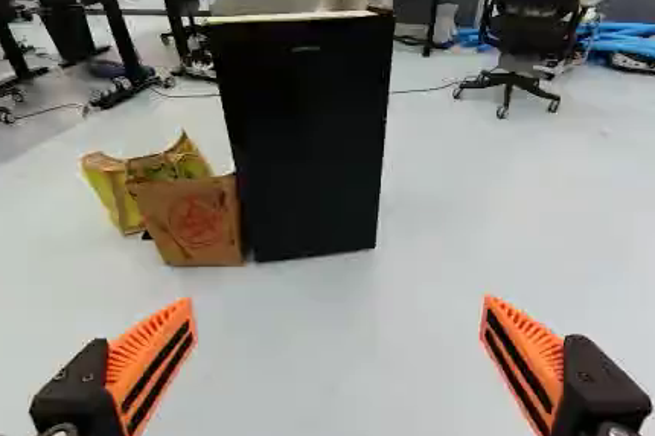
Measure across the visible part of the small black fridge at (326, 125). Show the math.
Actual size ~ 43.3 cm
Edge pixels: (227, 127), (384, 124)
Size in pixels = sqrt((384 - 227)**2 + (127 - 124)**2) = 157 px
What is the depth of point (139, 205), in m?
1.182
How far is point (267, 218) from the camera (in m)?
1.178
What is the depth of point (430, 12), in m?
3.351
